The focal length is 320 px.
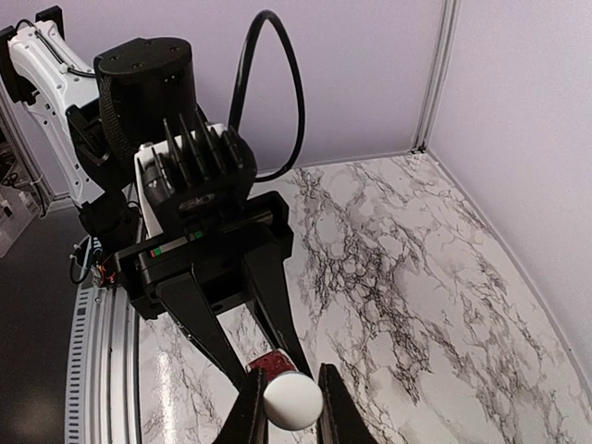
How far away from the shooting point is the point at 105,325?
17.93 inches

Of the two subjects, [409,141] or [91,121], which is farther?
[409,141]

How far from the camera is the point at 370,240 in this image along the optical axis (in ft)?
1.911

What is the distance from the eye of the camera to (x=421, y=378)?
39.7 cm

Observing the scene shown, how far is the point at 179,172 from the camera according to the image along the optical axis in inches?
3.46

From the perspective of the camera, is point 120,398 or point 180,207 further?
point 120,398

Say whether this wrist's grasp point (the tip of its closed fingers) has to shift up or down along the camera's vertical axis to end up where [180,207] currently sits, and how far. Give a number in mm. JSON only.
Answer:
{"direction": "up", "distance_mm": 56}

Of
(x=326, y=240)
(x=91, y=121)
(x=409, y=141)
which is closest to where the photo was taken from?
(x=91, y=121)

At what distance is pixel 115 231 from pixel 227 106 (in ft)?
1.145

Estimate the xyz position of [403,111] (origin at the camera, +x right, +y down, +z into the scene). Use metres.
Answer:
(0.305, -0.284, 0.771)

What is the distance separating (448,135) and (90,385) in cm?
92.2

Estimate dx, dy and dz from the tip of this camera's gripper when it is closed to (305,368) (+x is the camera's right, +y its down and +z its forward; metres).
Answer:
(0.007, 0.018, 0.045)

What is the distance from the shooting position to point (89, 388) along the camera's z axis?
1.233 feet

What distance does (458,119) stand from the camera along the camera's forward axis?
0.674 meters

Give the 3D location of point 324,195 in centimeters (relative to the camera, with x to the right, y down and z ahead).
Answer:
(7.7, -5.0, 66.8)

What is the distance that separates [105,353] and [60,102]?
382mm

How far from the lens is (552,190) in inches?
17.38

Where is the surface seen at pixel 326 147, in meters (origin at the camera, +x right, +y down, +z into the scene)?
(0.097, -0.182, 0.793)

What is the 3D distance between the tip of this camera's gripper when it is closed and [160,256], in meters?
0.092

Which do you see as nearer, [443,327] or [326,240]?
[443,327]

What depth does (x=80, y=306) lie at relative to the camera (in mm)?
476

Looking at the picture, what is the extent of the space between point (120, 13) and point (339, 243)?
1.981 ft

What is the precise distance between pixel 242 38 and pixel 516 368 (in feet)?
2.538

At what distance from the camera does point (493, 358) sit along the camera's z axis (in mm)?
404

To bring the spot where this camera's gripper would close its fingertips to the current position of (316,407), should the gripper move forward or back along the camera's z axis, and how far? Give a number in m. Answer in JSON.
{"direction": "back", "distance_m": 0.024}

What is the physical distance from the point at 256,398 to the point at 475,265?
58.8 cm

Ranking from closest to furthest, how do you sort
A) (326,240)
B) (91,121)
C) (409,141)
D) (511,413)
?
(91,121), (511,413), (326,240), (409,141)
